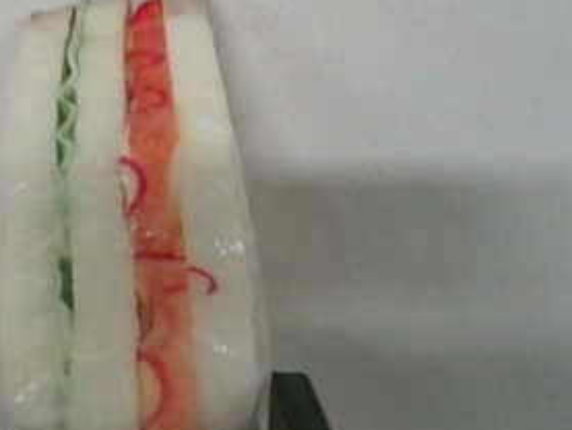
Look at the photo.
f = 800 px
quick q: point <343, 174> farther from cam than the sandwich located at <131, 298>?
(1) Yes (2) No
1
